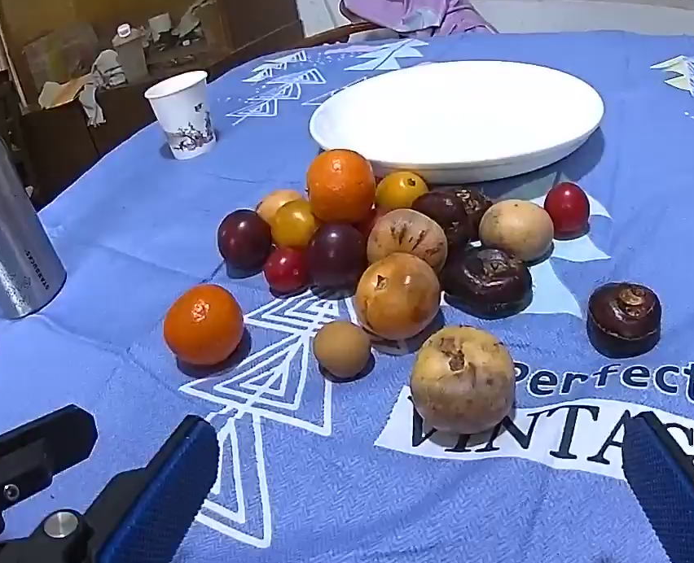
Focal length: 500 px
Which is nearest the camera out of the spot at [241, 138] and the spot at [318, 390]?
The spot at [318, 390].
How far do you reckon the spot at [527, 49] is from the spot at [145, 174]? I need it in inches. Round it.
Around 21 inches.
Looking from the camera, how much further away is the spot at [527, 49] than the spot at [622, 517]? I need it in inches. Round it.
Around 18 inches.
